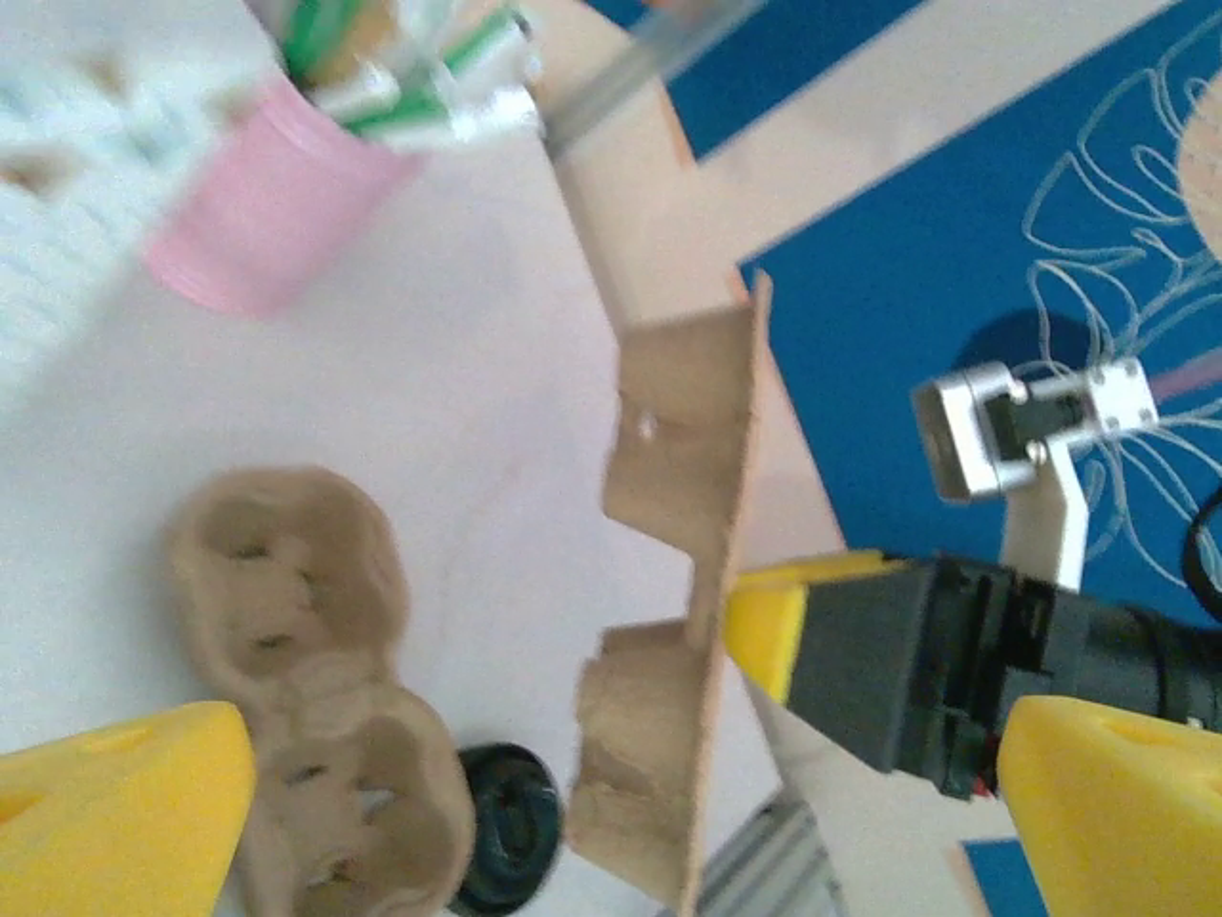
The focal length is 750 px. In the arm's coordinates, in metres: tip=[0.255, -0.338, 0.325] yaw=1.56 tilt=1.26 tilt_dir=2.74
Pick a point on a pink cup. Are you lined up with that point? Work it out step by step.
Pink cup: at (291, 190)
Where the gripper would land, going straight down: left of the image
Offset right in the image ≈ -0.014 m (measured parallel to the ground, though from here the point appears right of the landing spot)
Offset up in the image ≈ 0.285 m
Image right, in the arm's axes = (cos(yaw), sin(yaw)) = (cos(1.56), sin(1.56)) = (0.011, 1.000)
Image up, in the arm's axes = (-sin(yaw), cos(yaw)) = (-1.000, 0.011)
Move = offset right × image right + offset up × image up = -0.014 × (0.011, 1.000) + 0.285 × (-1.000, 0.011) = (-0.285, -0.011) m
Goal = tip + move = (0.255, -0.338) + (-0.285, -0.011) = (-0.030, -0.349) m
Length of the move = √((-0.285)² + (-0.011)²) = 0.285 m
Lined up (within 0.02 m)? 0.285 ≥ 0.02, so no
